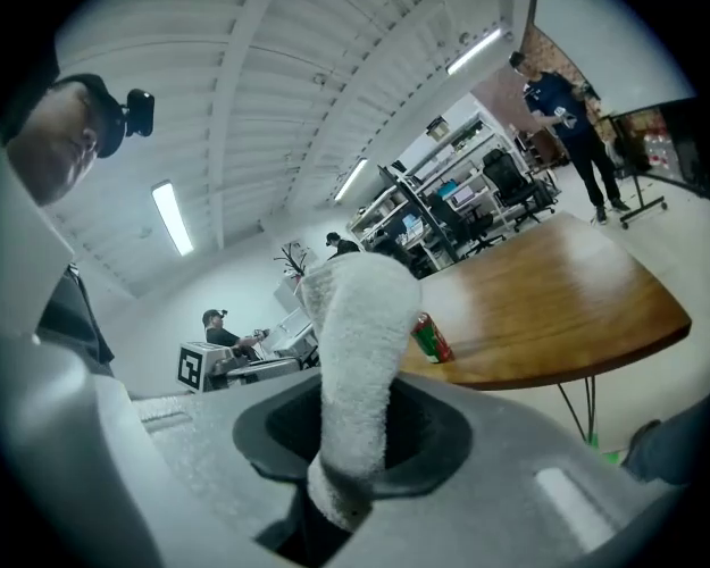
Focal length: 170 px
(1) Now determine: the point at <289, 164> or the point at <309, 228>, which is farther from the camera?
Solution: The point at <309, 228>.
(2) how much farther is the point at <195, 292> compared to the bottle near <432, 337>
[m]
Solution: 1.79 metres.
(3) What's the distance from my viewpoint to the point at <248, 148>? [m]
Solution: 1.62 metres.
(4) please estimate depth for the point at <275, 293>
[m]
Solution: 2.76 metres.
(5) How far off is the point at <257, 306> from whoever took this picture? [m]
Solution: 2.60 metres.
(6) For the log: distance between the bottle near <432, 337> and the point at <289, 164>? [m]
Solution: 3.14 metres.
